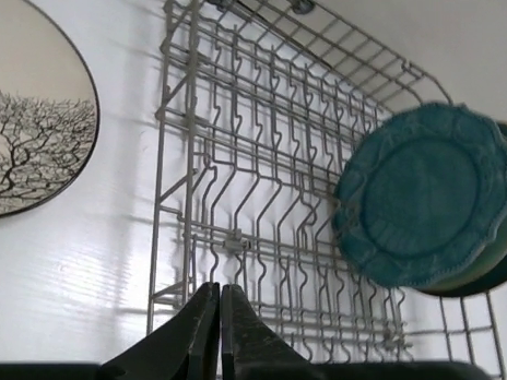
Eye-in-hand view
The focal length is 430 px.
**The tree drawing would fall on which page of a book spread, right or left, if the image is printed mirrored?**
right

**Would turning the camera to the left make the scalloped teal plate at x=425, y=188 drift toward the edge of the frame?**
yes

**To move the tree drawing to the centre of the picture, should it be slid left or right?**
right

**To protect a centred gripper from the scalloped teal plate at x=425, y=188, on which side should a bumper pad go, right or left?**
right

